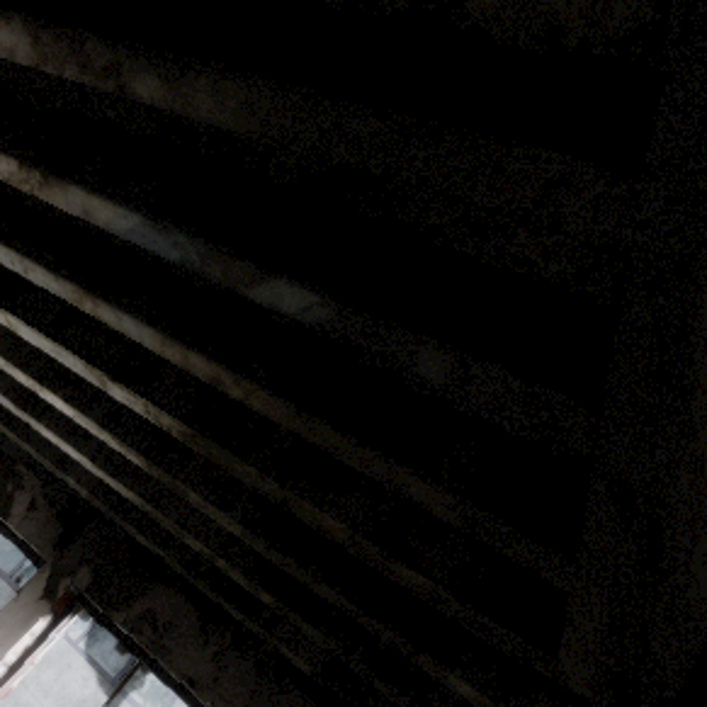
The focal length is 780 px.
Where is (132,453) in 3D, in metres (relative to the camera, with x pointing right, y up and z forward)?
(-1.00, -0.42, 3.49)

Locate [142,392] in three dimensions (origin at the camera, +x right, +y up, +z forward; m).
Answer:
(-0.82, -0.13, 2.95)

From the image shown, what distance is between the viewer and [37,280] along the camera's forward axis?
282cm

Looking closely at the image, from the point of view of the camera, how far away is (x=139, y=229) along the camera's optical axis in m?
2.07

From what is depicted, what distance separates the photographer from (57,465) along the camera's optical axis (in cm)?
469

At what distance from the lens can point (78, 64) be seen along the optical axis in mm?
1698

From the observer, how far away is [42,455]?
4.74 meters

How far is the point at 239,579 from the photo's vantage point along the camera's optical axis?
12.2 feet

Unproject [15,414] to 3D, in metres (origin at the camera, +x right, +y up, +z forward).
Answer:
(-1.99, -0.34, 4.48)

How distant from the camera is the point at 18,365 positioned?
381 cm

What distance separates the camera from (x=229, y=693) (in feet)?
14.3

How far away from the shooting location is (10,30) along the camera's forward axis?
1771mm
